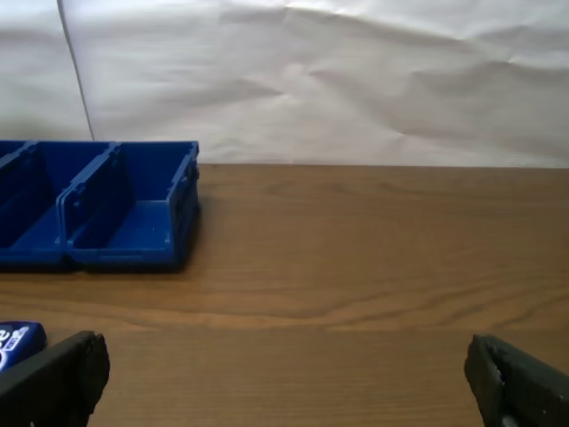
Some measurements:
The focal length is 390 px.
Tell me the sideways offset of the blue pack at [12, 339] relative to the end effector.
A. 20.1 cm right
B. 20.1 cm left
B
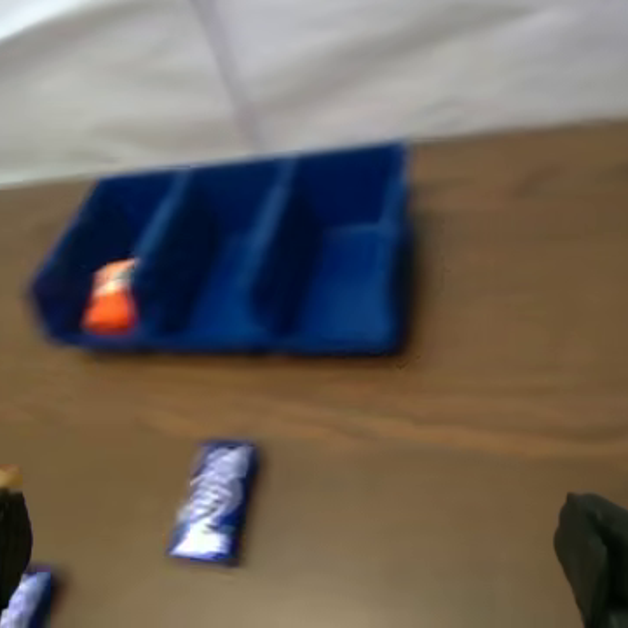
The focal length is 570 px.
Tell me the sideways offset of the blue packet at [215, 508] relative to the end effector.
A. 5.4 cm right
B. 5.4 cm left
B
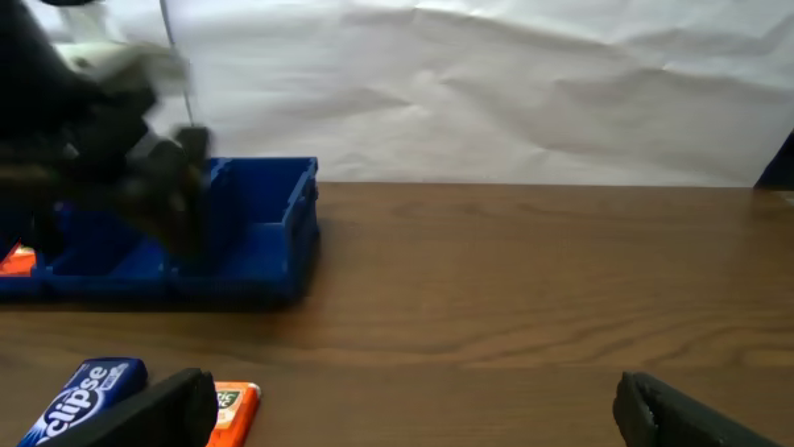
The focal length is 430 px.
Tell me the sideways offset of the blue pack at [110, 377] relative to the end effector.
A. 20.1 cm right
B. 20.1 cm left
B
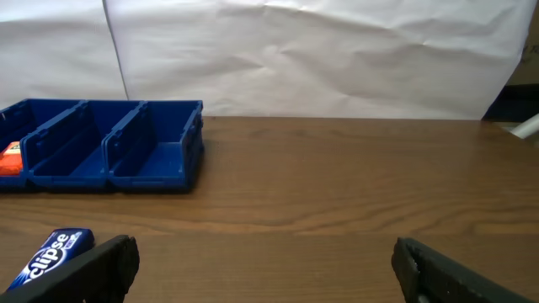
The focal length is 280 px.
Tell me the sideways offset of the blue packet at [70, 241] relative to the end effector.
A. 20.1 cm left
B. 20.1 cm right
A
